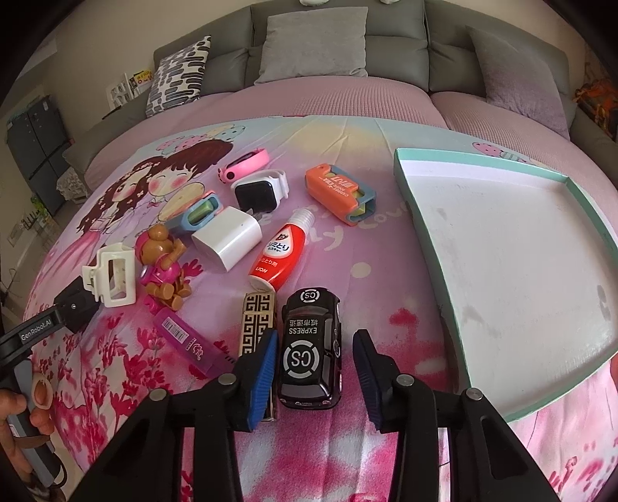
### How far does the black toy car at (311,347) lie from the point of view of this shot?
Roughly 0.109 m.

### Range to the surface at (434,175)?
That's 0.211 m.

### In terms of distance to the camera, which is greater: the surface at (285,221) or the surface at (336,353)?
It's the surface at (285,221).

